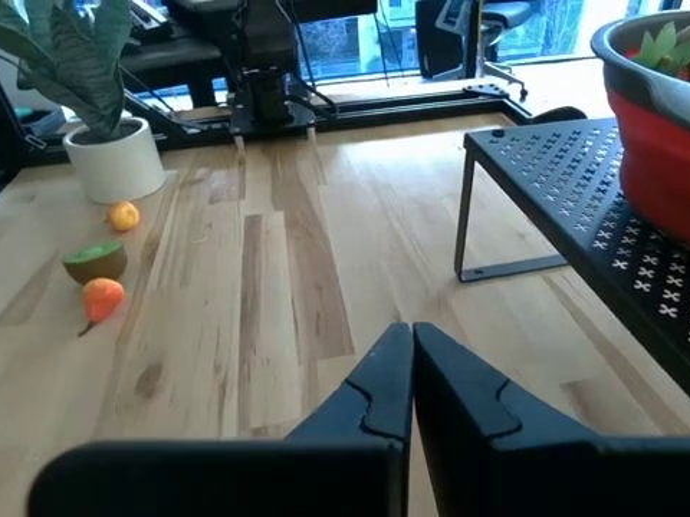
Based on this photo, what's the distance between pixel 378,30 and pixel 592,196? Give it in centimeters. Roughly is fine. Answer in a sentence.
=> The 3D distance between pixel 378,30 and pixel 592,196 comes to 349 cm.
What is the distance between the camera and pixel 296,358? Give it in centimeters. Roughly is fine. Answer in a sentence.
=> In camera coordinates, pixel 296,358 has a depth of 36 cm.
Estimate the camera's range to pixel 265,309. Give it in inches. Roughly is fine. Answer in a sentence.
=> The depth of pixel 265,309 is 16 in.
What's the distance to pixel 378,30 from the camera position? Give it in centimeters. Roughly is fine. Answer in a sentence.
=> From the lens, pixel 378,30 is about 334 cm away.
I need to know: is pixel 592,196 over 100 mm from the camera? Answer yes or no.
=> Yes
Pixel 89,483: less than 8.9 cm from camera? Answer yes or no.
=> Yes
